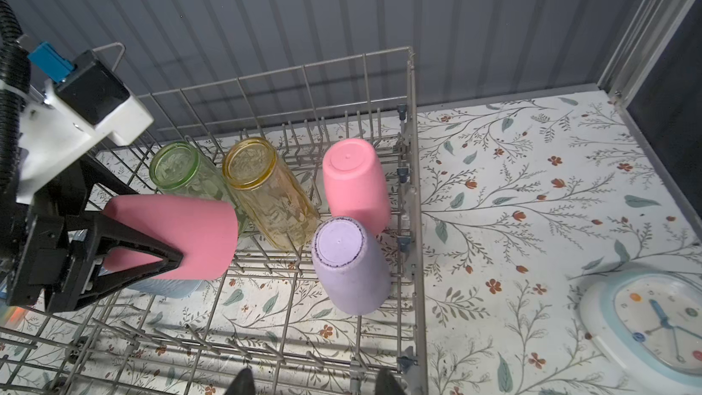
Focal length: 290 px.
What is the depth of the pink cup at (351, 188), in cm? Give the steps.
True size ≈ 6.7 cm
Endpoints: (326, 194), (385, 182)
Apparent size = √((385 − 326)² + (194 − 182)²) = 60 px
Distance = focal length × true size ÷ apparent size = 290 × 6.7 ÷ 60 = 32.4 cm
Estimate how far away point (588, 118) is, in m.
0.433
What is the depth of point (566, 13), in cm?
42.4
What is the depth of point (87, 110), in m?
0.179
